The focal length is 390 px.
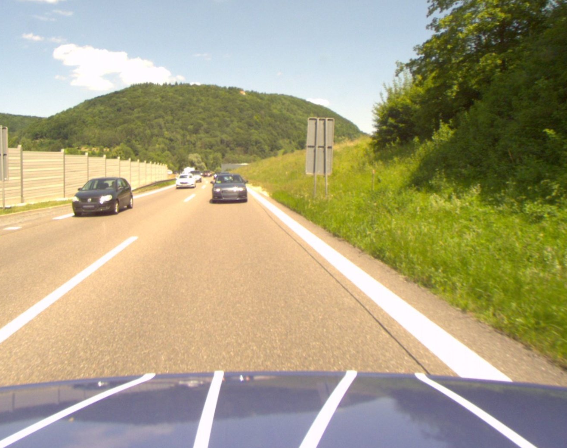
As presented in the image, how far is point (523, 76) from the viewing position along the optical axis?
42.7ft

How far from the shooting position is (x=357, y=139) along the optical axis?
41190mm

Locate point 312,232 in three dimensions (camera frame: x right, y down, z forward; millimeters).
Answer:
(639, 181, 10467)

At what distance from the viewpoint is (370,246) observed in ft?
25.8

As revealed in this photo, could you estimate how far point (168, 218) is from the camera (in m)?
13.6

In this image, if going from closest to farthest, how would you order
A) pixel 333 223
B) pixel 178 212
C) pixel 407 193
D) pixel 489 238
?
1. pixel 489 238
2. pixel 333 223
3. pixel 407 193
4. pixel 178 212

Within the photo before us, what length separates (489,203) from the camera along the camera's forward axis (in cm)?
1003

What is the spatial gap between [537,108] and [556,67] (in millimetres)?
1341

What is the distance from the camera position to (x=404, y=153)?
22621 millimetres

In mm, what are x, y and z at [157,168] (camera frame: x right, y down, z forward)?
(-18302, -7910, 53467)

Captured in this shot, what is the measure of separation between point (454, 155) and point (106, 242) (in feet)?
39.6

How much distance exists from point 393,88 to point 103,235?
23.8m

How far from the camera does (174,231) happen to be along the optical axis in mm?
10591

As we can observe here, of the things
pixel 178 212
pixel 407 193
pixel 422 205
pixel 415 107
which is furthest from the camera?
pixel 415 107

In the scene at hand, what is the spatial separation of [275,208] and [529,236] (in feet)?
32.0

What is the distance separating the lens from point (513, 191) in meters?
10.3

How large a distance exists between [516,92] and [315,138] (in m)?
6.58

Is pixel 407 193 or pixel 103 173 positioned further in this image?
pixel 103 173

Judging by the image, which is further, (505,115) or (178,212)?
(178,212)

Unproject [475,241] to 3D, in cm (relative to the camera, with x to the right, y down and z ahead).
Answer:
(376, 30, 881)

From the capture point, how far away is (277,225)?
38.3 ft

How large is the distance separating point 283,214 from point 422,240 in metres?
6.13

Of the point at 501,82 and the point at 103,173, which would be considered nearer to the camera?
the point at 501,82
